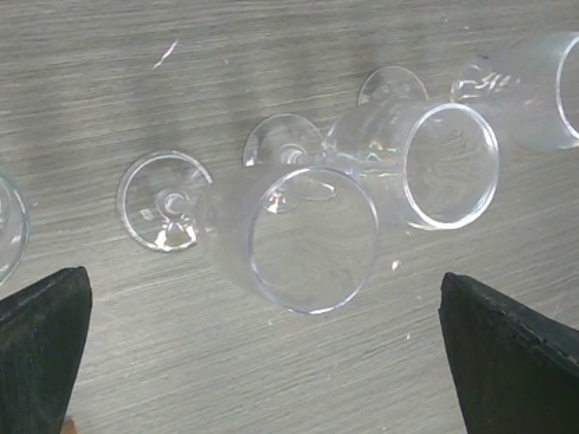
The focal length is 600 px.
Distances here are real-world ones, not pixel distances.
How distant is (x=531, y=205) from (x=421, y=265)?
13.0 centimetres

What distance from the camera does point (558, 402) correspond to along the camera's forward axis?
0.09 m

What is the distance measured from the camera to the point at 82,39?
0.37 metres

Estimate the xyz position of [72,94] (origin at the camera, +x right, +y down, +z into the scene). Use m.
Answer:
(-0.135, -0.076, 0.369)

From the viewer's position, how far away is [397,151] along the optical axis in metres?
0.27

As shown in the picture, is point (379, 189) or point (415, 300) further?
point (415, 300)

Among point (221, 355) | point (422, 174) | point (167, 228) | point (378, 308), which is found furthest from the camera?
point (378, 308)

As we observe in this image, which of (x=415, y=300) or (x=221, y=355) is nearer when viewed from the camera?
(x=221, y=355)

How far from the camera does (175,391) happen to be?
41.6 cm

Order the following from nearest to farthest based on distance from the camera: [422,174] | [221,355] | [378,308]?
[422,174] < [221,355] < [378,308]

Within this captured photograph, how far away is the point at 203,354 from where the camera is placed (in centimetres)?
42.3

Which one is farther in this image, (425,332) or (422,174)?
(425,332)

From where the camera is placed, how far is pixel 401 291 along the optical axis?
0.49 metres

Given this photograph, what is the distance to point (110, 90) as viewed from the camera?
0.38 meters

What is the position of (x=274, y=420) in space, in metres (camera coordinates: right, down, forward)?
(-0.011, 0.153, 0.452)

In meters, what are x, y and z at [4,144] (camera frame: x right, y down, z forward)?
(-0.172, -0.043, 0.355)

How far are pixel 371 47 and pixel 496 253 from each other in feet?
0.70

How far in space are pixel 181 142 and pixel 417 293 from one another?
0.763 feet

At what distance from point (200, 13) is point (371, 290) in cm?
24.5

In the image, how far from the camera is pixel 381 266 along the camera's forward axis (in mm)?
481

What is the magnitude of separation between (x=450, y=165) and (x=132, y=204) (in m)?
0.21

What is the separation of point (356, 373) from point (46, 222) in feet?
0.86

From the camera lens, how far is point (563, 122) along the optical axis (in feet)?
1.00
